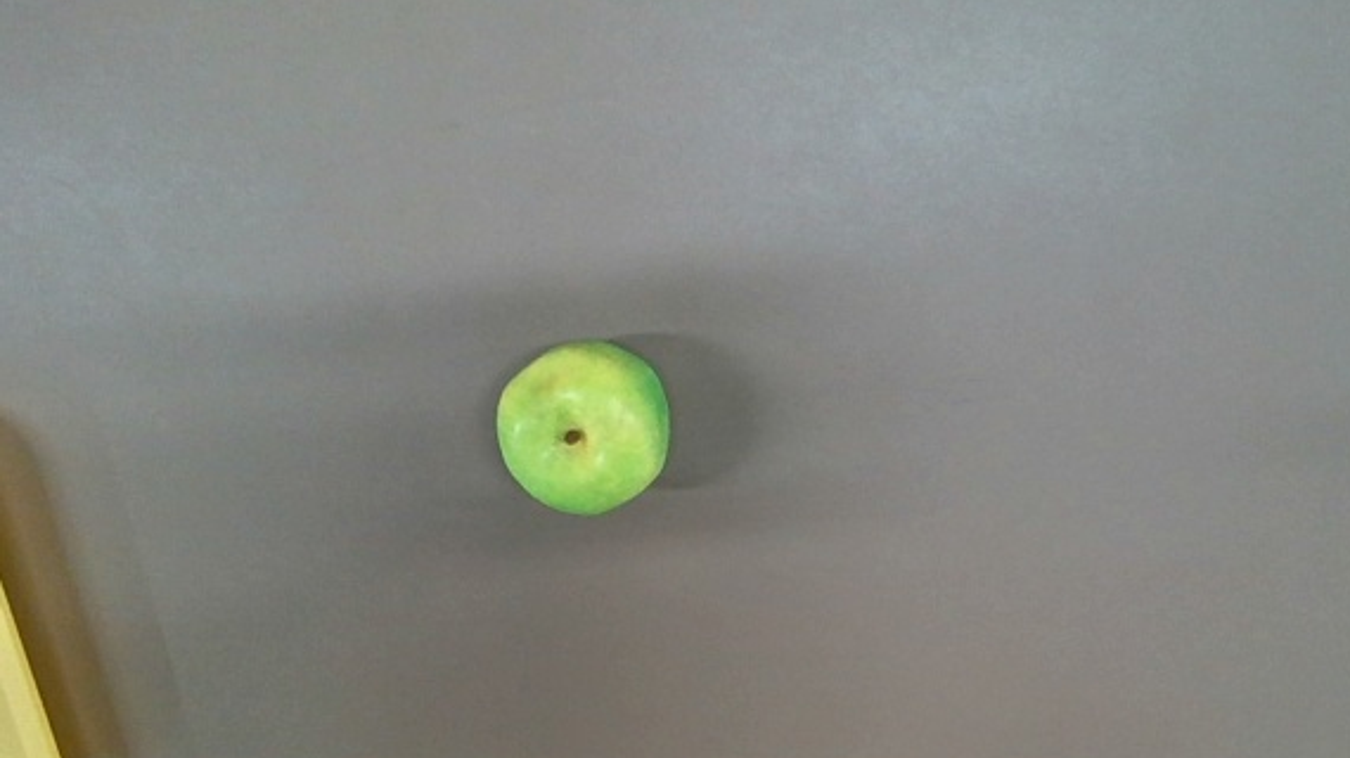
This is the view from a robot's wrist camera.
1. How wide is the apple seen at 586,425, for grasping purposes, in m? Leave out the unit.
0.079
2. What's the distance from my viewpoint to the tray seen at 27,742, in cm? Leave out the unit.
50.2
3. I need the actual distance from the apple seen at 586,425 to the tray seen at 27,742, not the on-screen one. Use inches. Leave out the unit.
15.0
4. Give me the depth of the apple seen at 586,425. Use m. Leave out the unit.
0.410
